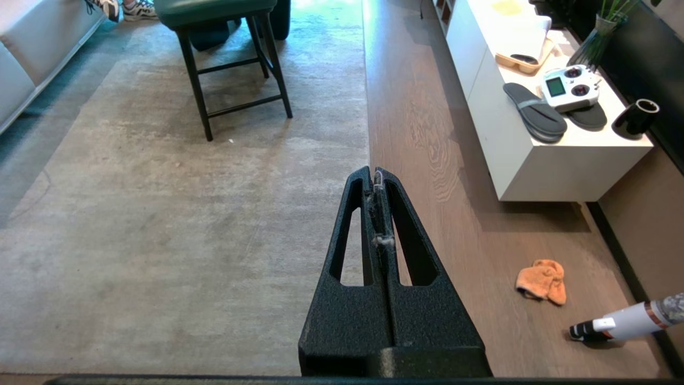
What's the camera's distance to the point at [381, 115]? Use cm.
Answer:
175.5 centimeters, roughly.
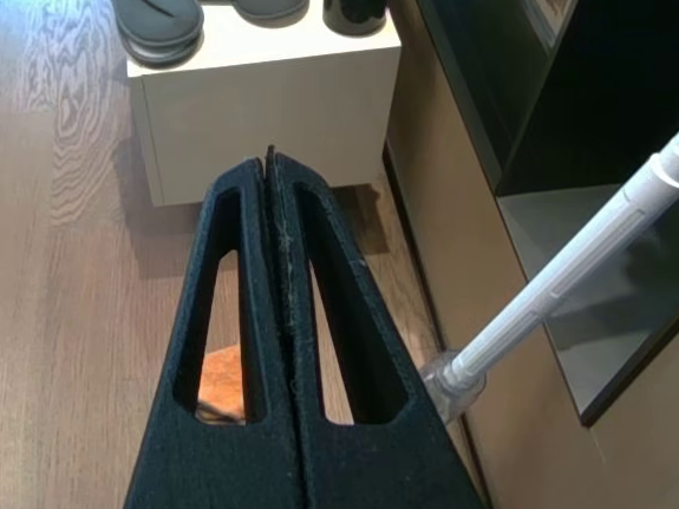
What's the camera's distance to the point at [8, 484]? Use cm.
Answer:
106.4 centimeters, roughly.
